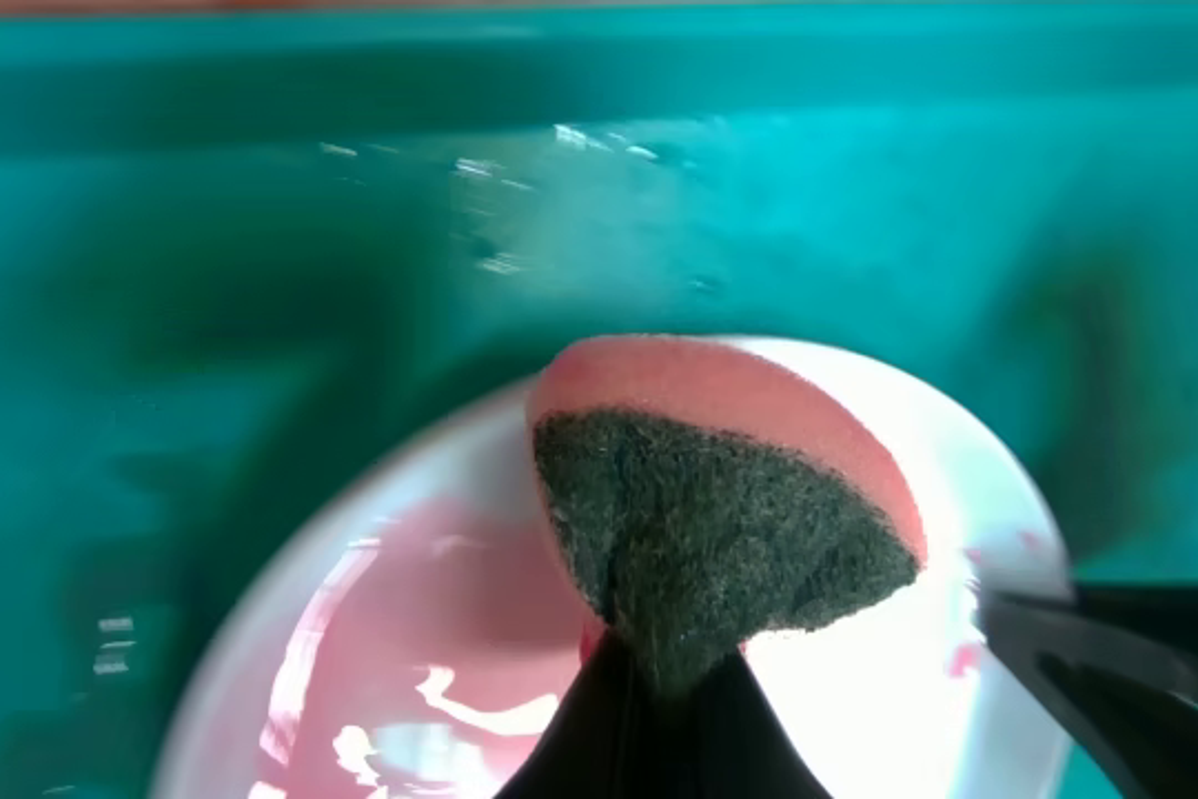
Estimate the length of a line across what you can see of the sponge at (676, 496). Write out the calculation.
Real size ≈ 4.1 cm
Endpoints: (560, 552), (849, 414)
Size in the image = √((849 − 560)² + (552 − 414)²) = 320 px
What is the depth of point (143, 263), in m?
0.110
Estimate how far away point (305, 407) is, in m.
0.122
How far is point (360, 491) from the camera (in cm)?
12.7
